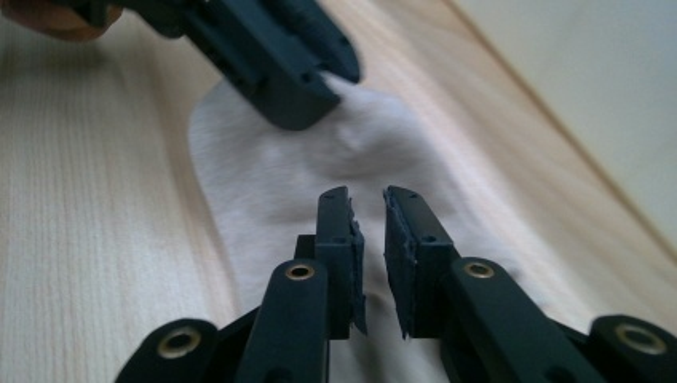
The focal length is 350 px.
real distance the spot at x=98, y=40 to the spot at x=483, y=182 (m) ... 0.215
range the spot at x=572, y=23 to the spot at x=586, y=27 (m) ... 0.007
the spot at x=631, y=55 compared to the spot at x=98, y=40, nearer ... spot at x=631, y=55
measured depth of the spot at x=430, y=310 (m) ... 0.069
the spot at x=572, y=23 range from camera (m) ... 0.134
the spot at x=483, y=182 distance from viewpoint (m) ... 0.145
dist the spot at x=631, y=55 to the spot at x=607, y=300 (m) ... 0.085
